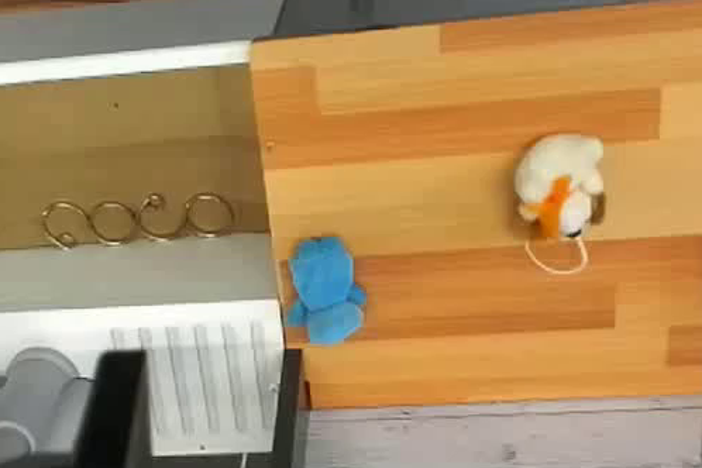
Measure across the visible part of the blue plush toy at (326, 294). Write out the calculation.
Real span ≈ 6.6 cm
Opposite edges: (325, 344), (328, 237)
Span in the image = √((328 - 325)² + (344 - 237)²) = 107 px
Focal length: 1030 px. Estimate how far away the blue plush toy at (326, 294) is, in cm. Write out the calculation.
Depth = focal length × real span / span in the image = 1030 × 6.6 / 107 = 63.5 cm
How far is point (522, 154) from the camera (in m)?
0.599
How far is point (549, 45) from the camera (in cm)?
56.8
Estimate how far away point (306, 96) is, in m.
0.597
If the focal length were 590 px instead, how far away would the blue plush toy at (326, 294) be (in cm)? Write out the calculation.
Depth = focal length × real span / span in the image = 590 × 6.6 / 107 = 36.4 cm
